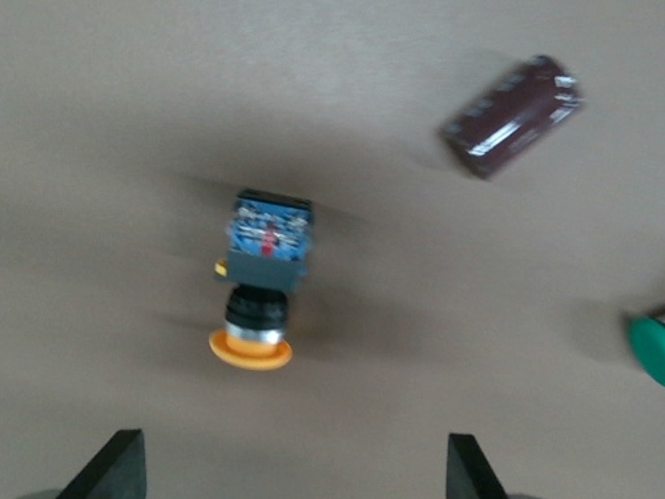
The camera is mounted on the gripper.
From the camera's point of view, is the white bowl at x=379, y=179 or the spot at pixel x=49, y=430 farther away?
Not in the image.

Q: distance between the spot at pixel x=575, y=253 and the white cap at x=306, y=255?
Not in the image.

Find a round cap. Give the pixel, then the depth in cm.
x=250, y=349, 23.5 centimetres

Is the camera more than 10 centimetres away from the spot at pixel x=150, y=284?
Yep.

